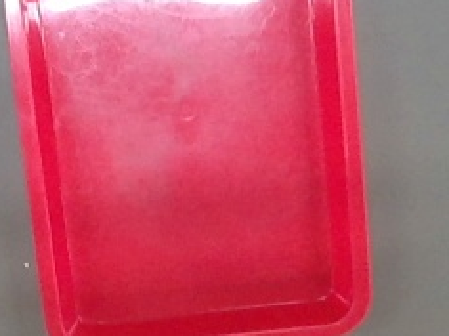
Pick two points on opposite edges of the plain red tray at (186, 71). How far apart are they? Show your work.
Physical size ≈ 26.2 cm
Opposite edges: (26, 160), (358, 123)
Size in pixels = √((358 - 26)² + (160 - 123)²) = 334 px
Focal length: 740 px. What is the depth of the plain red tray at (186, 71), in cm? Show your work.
Distance = focal length · physical size / size in pixels = 740 · 26.2 / 334 = 58.0 cm
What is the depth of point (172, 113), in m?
0.603
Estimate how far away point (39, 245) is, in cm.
59.0
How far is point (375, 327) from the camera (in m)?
0.627
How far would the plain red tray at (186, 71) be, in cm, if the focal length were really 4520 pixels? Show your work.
Distance = focal length · physical size / size in pixels = 4520 · 26.2 / 334 = 354.6 cm
